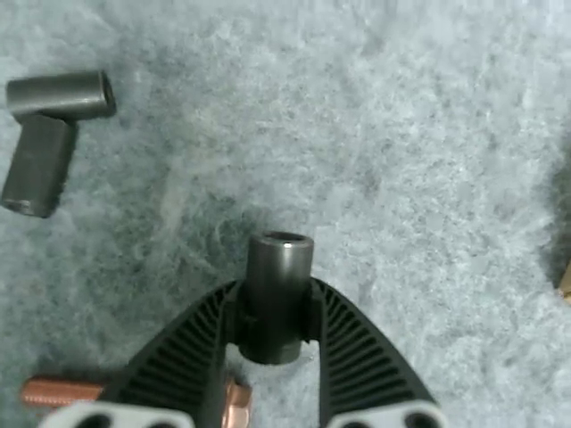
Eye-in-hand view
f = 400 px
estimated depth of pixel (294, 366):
147 mm
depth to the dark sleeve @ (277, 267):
115 mm
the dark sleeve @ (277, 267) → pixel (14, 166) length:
101 mm
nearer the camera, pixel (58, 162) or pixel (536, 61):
Pixel (58, 162)
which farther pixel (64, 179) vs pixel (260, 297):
Pixel (64, 179)
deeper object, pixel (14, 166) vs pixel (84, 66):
Pixel (84, 66)
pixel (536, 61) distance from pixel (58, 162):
225 mm
